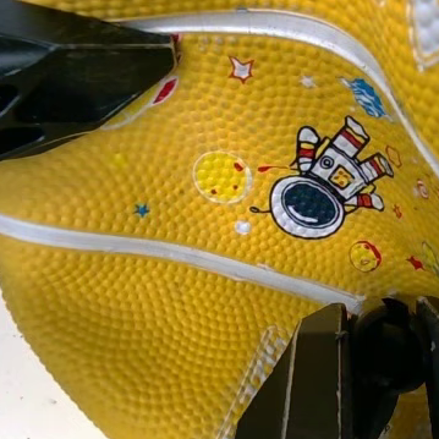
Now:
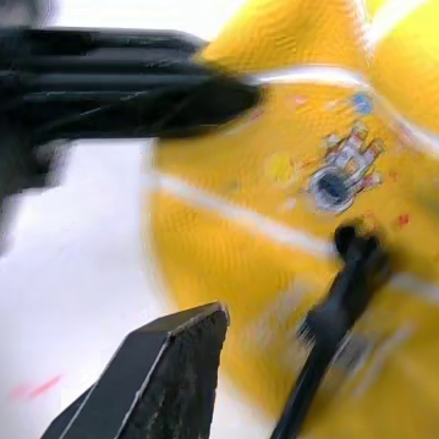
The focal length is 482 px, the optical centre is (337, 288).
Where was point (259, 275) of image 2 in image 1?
[206, 347]
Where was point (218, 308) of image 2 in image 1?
on the gripper
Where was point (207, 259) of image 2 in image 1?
[115, 329]
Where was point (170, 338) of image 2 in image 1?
on the gripper
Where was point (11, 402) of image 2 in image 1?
out of view
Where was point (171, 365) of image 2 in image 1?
on the gripper
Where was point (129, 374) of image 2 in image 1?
on the gripper
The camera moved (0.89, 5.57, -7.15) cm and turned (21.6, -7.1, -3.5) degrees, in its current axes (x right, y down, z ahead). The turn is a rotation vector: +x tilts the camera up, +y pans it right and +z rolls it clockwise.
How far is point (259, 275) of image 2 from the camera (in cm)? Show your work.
Match in image 1: (206, 347)
Lens distortion: small
With the camera's turn undone = (206, 347) rotated by (-21.6, 7.1, 3.5) degrees = (247, 538)
Shift in y = 538 − 275 = 263 px
Pixels from centre = 538 − 288 = 250 px
Depth = (focal length × move down − pixels from centre × move ahead) ÷ shift = (482 × 5.57 − 250 × (-7.15)) ÷ 263 = (2684.74 − (-1787.5)) ÷ 263 = 4472.24 ÷ 263 = 17.0 cm
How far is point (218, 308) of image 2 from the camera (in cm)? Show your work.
Match in image 1: it moves with the camera, so can't triangulate
Depth by eye ≈ 10.1 cm
